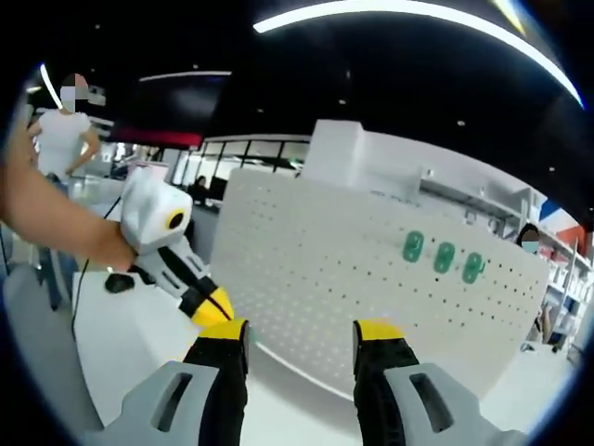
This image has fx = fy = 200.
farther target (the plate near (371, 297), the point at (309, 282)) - The point at (309, 282)
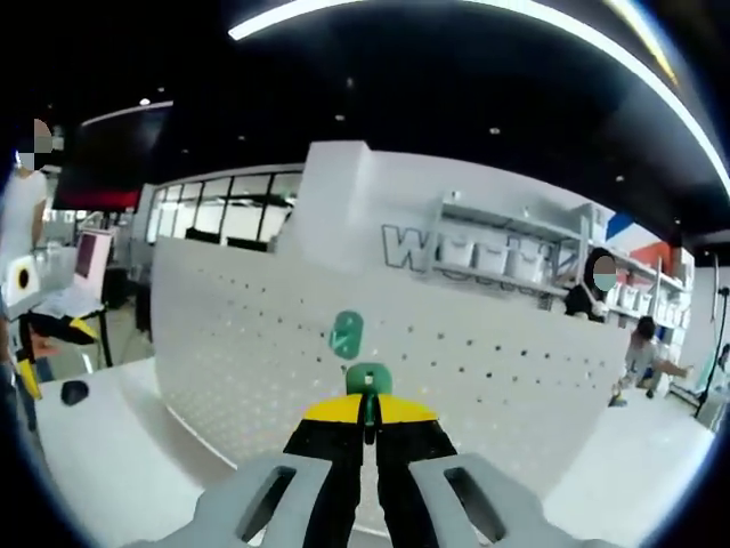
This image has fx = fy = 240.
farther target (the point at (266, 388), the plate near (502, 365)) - The point at (266, 388)
